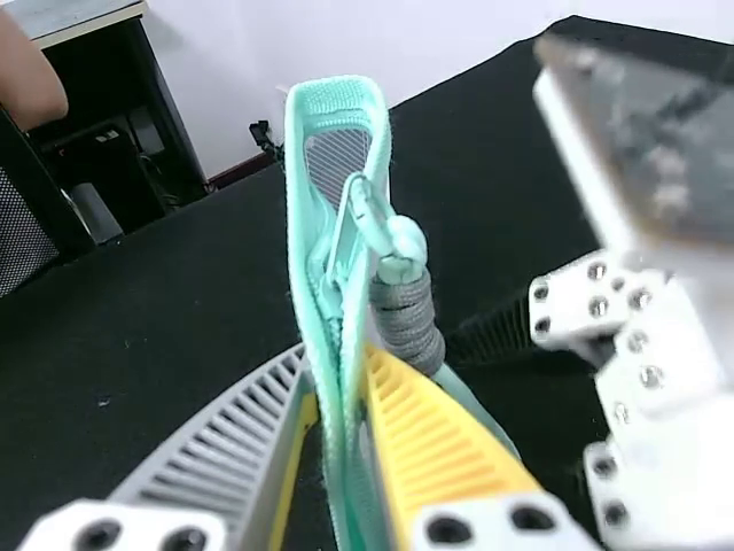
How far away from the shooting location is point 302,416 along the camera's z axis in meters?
0.108

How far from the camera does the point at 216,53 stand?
5.457ft

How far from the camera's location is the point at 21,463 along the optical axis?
1.343 feet

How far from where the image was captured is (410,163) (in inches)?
22.35

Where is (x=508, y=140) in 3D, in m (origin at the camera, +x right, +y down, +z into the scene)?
(0.149, -0.133, 0.541)

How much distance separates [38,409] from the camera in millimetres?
451

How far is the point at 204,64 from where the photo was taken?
1.659 m

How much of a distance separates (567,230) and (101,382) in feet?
1.353

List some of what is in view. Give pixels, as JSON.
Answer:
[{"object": "grey cord", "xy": [404, 316]}]

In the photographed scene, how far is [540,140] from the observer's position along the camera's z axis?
52.3 cm

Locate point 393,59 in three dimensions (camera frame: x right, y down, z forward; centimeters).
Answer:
(7.0, -50.8, 126.1)

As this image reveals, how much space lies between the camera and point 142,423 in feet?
1.317

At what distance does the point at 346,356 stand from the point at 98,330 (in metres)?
0.473

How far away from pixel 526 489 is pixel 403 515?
2.0 centimetres

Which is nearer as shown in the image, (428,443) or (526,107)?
(428,443)

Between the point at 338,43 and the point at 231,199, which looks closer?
the point at 231,199

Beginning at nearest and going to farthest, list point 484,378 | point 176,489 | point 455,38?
point 176,489 → point 484,378 → point 455,38

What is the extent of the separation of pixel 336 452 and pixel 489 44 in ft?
3.417
